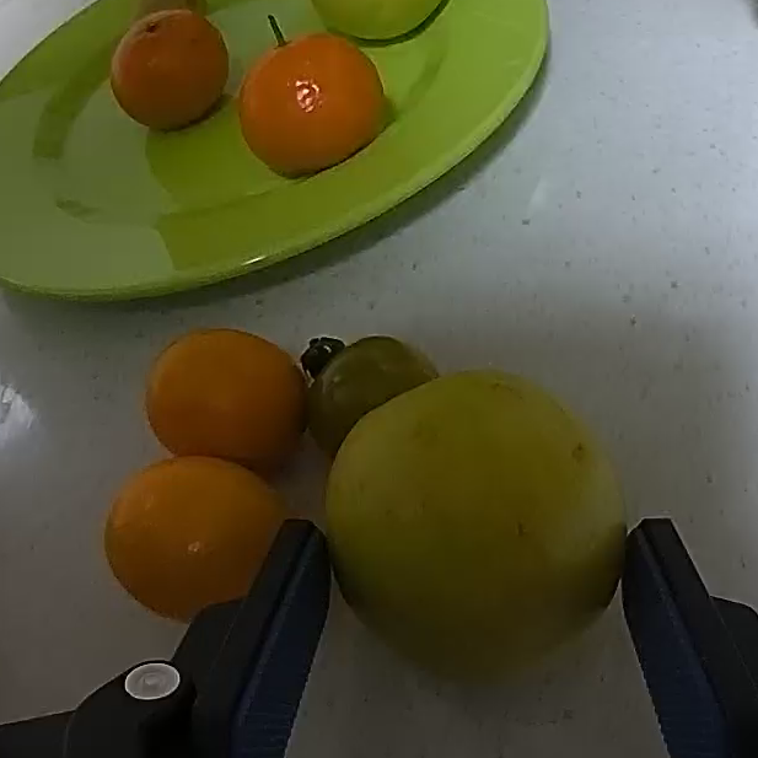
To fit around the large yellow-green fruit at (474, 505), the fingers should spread 2 inches.
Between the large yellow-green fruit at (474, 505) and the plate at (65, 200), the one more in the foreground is the large yellow-green fruit.
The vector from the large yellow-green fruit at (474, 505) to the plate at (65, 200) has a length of 7 inches.
